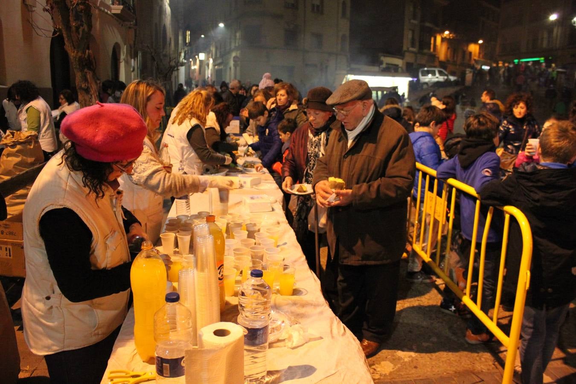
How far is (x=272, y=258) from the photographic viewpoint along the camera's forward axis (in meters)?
2.34

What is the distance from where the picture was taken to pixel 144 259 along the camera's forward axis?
1.67 m

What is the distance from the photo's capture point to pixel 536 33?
115 feet

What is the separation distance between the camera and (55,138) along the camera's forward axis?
24.2 feet

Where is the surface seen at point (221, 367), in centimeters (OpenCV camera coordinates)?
(-19, 50, 122)

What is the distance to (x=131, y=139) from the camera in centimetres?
175

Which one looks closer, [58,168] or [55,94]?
[58,168]

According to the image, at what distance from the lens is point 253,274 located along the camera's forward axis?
1709mm

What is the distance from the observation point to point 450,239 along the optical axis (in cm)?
405

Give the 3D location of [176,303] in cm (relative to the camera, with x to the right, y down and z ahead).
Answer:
(-39, 39, 149)

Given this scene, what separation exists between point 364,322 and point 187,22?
49284 mm

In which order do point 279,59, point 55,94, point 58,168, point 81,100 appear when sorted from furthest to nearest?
1. point 279,59
2. point 55,94
3. point 81,100
4. point 58,168

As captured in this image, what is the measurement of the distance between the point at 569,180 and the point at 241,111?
30.4 ft

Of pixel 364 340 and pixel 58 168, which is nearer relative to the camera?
pixel 58 168

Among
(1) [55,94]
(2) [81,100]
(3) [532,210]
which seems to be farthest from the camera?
(1) [55,94]

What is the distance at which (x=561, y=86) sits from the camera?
21.4m

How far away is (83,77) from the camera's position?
171 inches

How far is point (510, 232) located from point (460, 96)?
27554 millimetres

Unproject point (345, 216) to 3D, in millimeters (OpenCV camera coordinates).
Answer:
(456, 190, 3346)

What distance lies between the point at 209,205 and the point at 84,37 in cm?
232

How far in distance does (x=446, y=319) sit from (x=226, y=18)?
3837 cm

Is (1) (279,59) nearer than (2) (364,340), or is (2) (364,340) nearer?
(2) (364,340)

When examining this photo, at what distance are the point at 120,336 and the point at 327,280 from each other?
251 cm
